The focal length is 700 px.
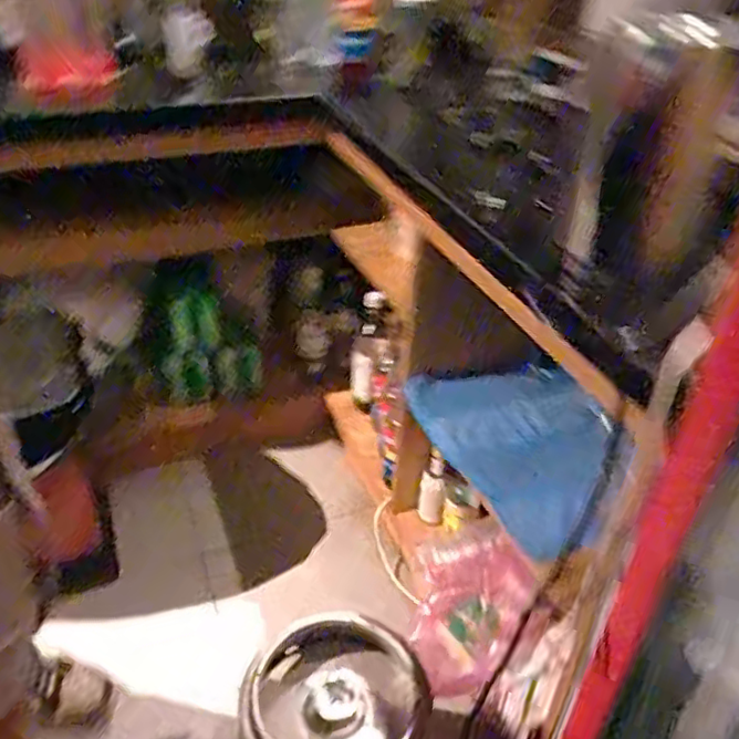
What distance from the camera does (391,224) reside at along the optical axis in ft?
4.09

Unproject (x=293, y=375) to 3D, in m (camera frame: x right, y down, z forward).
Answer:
(-0.175, 0.014, 1.630)

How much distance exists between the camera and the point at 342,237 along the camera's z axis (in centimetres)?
136.8

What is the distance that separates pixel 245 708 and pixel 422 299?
0.73m

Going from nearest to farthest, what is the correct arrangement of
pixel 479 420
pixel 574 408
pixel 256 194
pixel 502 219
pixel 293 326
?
pixel 502 219 < pixel 574 408 < pixel 479 420 < pixel 256 194 < pixel 293 326

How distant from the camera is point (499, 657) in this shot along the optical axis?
1.04 meters

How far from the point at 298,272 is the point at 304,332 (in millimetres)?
144

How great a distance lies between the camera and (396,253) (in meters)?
1.28

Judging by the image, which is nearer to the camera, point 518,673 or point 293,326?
point 518,673

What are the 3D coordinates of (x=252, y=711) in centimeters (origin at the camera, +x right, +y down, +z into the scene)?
(-14.3, 42.0, 86.4)

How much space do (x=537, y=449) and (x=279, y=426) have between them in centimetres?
79.6

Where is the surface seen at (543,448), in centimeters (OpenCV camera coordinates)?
(24.8, 11.2, 100.0)

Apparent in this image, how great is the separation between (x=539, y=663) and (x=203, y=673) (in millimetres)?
588

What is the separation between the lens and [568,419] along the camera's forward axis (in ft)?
3.19

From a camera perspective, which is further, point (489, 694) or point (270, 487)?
point (270, 487)

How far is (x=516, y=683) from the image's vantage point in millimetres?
1013

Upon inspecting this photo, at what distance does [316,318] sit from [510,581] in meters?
0.72

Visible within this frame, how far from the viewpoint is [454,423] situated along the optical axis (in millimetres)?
1136

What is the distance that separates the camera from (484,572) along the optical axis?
1.11 metres

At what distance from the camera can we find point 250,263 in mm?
1541

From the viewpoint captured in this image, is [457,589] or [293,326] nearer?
[457,589]

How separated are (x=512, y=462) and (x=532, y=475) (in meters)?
0.04

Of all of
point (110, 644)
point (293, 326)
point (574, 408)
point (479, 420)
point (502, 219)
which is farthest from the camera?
point (293, 326)
